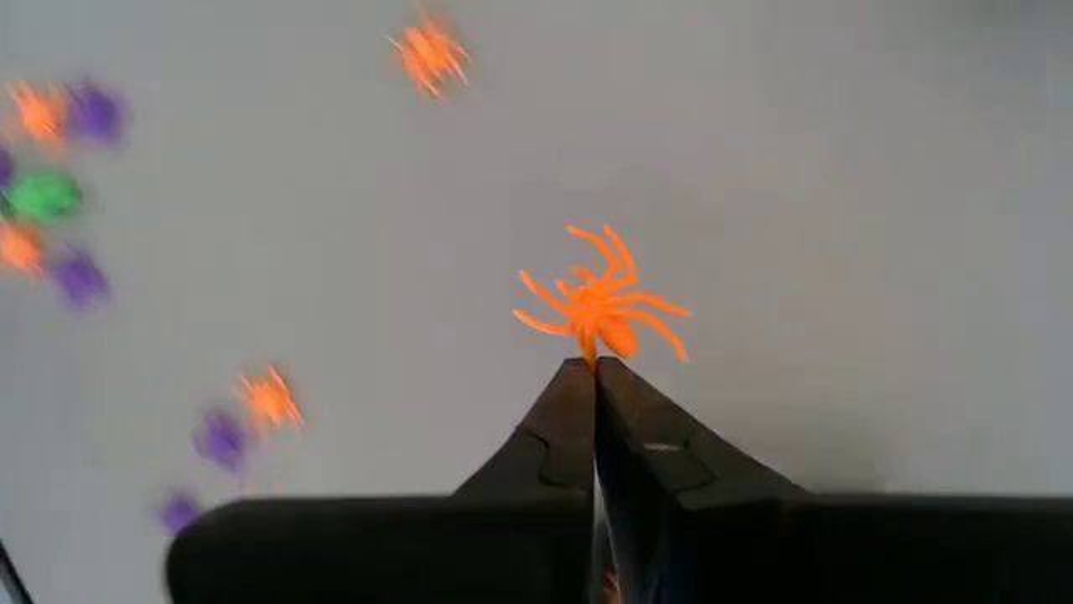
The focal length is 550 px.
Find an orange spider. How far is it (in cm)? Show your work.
Pixel: (430, 51)
Edges: (409, 74), (454, 40)
Span in pixels = √((454 − 409)² + (74 − 40)²) = 56 px
True span ≈ 2.4 cm
Distance = focal length × true span / span in pixels = 550 × 2.4 / 56 = 23.6 cm
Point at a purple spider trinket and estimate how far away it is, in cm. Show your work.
Pixel: (218, 435)
Edges: (200, 425), (245, 452)
Span in pixels = √((245 − 200)² + (452 − 425)²) = 52 px
True span ≈ 2.6 cm
Distance = focal length × true span / span in pixels = 550 × 2.6 / 52 = 27.5 cm
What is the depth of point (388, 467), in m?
0.27
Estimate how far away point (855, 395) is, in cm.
24.2
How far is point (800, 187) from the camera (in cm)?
23.0
